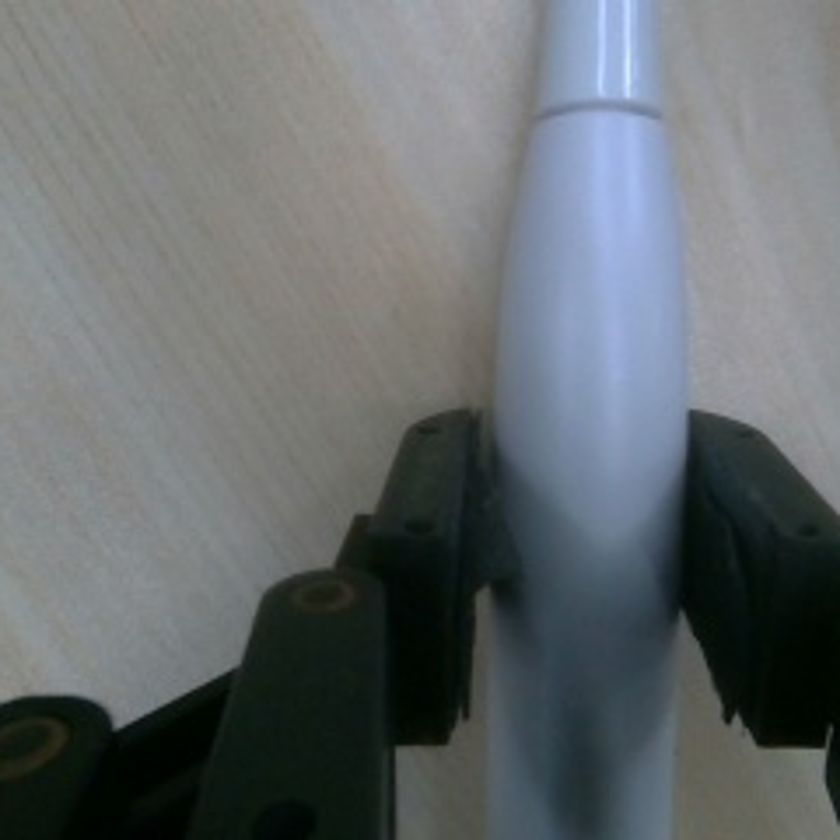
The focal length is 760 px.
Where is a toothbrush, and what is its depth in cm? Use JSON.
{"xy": [593, 341], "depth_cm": 8.2}
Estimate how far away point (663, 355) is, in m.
0.084
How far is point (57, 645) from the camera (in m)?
0.117
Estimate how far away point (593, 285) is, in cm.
8.2
